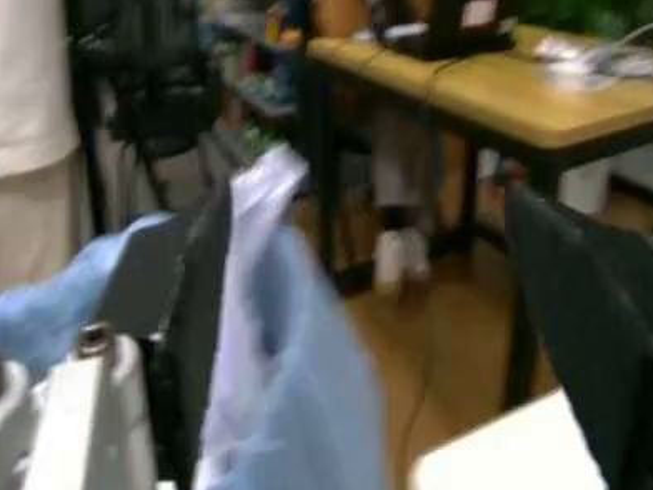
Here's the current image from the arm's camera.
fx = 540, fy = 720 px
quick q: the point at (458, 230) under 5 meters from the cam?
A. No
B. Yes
B
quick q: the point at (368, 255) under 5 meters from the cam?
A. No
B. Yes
B
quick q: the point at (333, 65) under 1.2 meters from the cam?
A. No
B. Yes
A
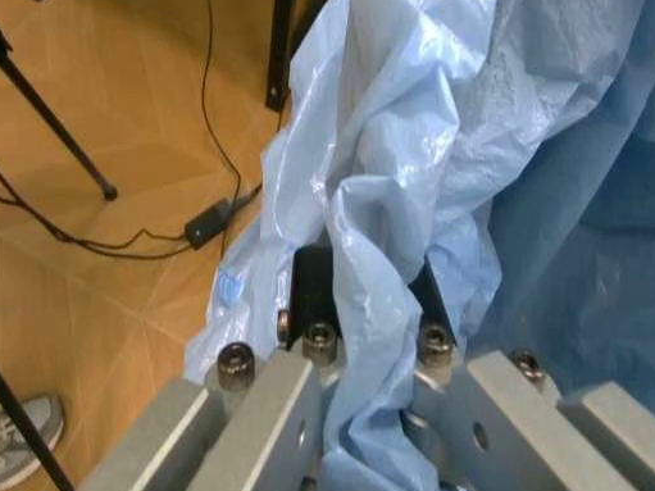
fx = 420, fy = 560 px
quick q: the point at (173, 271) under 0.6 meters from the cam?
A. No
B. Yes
A
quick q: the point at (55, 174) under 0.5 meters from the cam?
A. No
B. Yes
A
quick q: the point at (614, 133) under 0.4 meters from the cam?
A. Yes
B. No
A
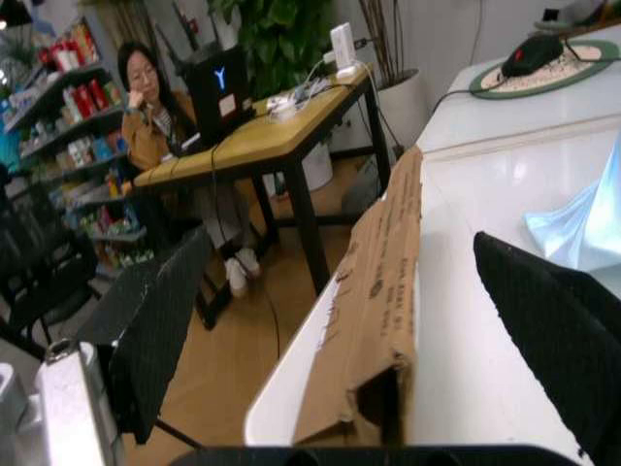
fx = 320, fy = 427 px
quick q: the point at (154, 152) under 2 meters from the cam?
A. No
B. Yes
B
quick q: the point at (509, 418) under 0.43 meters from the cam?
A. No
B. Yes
B
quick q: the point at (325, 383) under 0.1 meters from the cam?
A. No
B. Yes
A
